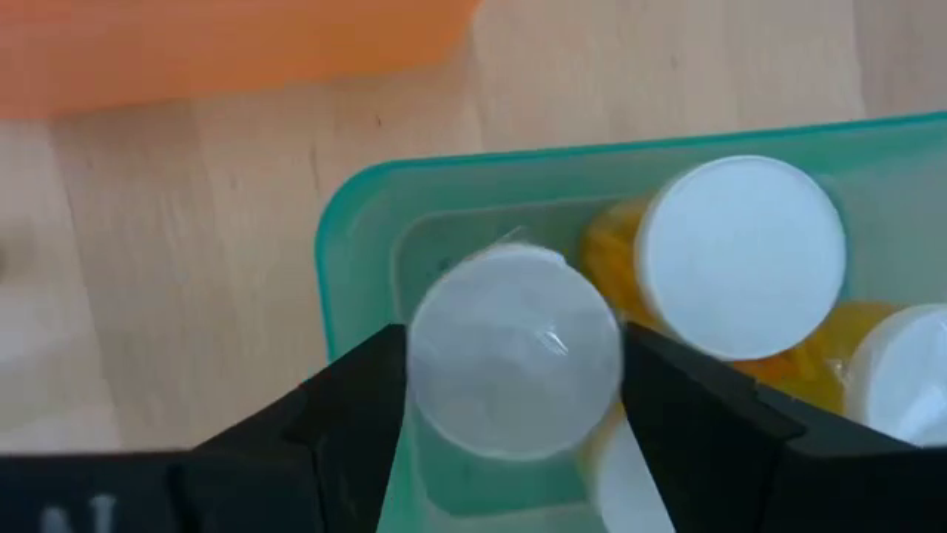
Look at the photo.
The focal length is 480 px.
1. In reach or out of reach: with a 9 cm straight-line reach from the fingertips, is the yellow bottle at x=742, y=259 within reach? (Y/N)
Y
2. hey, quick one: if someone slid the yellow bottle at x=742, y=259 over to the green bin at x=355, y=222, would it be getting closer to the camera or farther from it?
farther
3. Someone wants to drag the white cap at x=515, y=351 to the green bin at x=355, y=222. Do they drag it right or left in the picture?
left
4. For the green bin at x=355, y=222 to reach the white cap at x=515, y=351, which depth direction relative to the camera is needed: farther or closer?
closer
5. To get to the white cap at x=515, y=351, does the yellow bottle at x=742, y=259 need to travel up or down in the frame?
down
